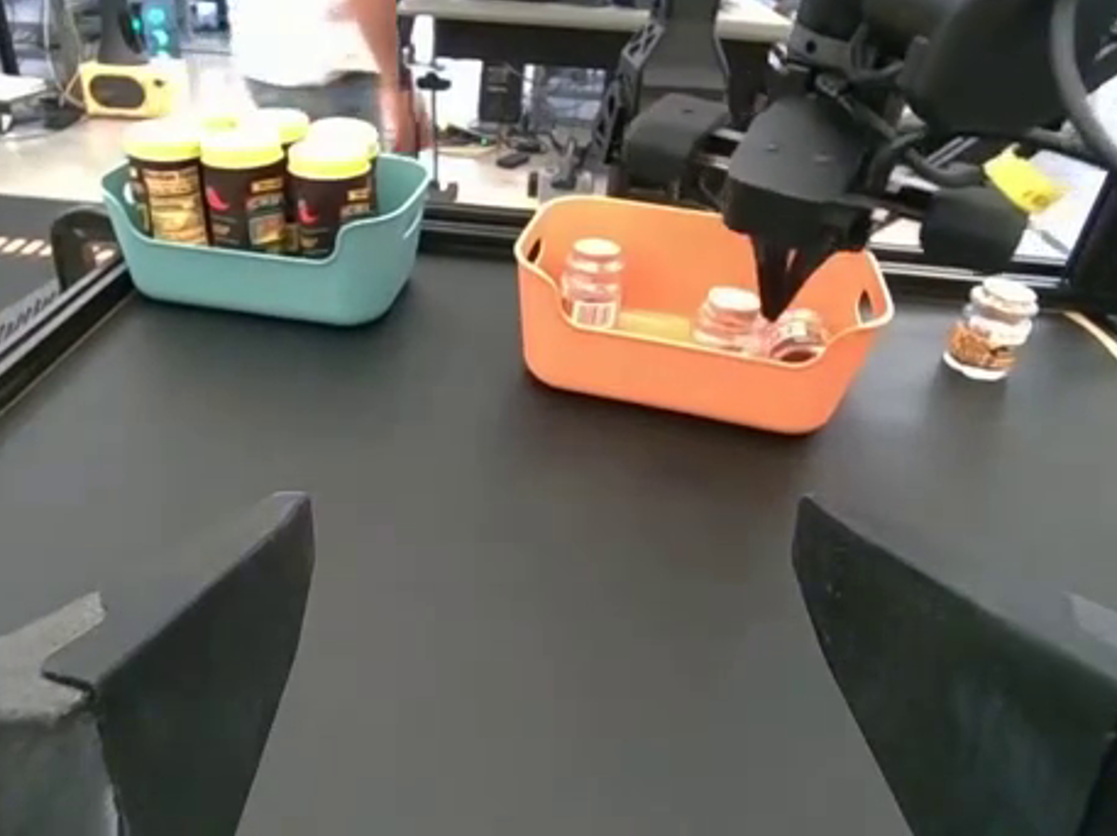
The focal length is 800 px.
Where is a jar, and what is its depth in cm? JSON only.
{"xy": [993, 326], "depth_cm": 50.7}
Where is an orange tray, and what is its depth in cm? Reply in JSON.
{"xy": [612, 363], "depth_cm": 45.1}
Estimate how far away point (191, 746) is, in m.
0.070
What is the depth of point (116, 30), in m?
3.627
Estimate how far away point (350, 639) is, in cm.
31.6
